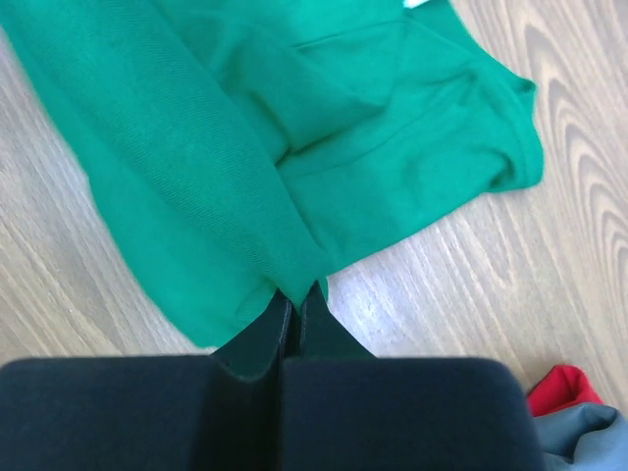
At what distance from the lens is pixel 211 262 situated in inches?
8.44

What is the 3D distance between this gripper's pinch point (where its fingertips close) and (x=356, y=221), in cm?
9.2

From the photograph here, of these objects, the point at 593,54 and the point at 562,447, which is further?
the point at 593,54

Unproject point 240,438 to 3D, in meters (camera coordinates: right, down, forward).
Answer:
(-0.011, 0.028, 0.053)

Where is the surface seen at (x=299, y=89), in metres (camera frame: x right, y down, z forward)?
(-0.010, -0.084, 0.218)

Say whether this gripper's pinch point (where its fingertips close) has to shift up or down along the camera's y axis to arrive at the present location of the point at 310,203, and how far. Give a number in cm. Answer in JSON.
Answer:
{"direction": "up", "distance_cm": 4.0}

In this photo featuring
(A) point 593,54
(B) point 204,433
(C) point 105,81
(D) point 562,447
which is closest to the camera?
(B) point 204,433

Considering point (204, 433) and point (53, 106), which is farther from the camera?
point (53, 106)

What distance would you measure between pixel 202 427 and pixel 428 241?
0.222 metres

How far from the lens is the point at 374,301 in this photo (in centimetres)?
24.7

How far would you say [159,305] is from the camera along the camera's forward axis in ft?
0.748

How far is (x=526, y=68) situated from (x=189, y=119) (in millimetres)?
210

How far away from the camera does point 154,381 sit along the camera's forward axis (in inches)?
1.31

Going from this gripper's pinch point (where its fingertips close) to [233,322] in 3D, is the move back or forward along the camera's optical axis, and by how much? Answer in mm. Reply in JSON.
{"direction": "forward", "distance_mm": 72}

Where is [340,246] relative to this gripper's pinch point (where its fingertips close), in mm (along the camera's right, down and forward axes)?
(20, -14, 81)

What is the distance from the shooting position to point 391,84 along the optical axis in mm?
227

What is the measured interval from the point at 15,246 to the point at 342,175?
20.6 cm

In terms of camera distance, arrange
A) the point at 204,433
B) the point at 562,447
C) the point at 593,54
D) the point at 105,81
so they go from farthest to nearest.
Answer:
the point at 593,54, the point at 562,447, the point at 105,81, the point at 204,433

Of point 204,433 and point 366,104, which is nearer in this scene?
point 204,433

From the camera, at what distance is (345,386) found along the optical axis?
0.107ft

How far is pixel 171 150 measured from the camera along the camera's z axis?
0.405ft

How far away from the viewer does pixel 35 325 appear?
9.48 inches

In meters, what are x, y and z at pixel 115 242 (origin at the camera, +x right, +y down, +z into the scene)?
(-0.123, 0.003, 0.234)

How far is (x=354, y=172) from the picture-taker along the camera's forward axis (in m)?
0.231

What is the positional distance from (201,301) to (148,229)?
51mm

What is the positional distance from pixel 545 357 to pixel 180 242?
24.6 centimetres

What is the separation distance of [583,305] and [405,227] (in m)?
0.134
